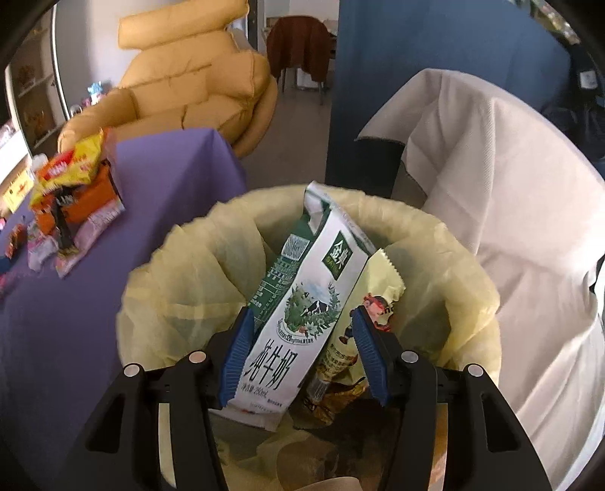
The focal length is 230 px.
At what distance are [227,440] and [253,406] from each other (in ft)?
0.092

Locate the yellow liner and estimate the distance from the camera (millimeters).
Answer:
(182,264), 133 millimeters

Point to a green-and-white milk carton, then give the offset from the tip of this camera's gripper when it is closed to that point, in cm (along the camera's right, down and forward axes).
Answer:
[314,295], offset (0.6, -1.2, 1.0)

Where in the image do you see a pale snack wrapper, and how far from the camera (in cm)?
(378,287), 14.1 cm

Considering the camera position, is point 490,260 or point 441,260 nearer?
point 441,260

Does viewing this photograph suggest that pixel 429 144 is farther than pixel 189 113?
No

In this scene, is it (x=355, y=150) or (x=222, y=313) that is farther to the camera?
(x=355, y=150)

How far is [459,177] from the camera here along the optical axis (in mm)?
192

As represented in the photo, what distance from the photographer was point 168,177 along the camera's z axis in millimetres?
248

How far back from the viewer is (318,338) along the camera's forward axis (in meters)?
0.136

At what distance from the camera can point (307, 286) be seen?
13.9 cm

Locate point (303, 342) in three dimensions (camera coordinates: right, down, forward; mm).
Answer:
(0, 52, 133)

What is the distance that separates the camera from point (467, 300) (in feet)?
0.387

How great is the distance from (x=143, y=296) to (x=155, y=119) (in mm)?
664

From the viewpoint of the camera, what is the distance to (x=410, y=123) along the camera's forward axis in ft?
1.113

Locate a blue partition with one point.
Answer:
(392, 53)

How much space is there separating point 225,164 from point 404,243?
13.45 inches

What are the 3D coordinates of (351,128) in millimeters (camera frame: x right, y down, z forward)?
(101, -265, 436)

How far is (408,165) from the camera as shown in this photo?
0.979 ft

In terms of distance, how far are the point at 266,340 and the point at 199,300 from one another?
4.8 centimetres

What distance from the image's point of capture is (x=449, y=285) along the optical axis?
0.415ft
